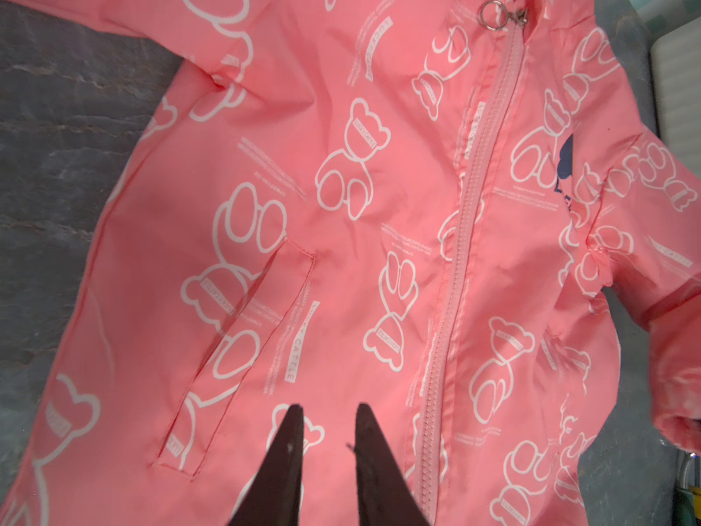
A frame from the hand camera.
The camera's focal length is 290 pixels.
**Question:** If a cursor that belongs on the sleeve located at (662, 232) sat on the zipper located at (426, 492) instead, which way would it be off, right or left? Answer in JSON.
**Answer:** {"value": "left"}

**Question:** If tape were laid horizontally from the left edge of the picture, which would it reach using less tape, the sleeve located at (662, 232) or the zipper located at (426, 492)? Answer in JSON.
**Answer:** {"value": "the zipper"}

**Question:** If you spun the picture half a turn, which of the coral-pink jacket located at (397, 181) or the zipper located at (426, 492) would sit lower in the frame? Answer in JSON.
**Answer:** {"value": "the coral-pink jacket"}

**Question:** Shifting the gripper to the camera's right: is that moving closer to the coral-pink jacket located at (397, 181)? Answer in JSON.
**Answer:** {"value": "yes"}

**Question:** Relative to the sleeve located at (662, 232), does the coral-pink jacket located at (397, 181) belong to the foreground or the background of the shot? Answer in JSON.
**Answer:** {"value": "the foreground"}

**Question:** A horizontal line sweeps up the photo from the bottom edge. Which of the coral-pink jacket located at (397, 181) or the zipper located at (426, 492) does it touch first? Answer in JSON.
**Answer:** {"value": "the zipper"}

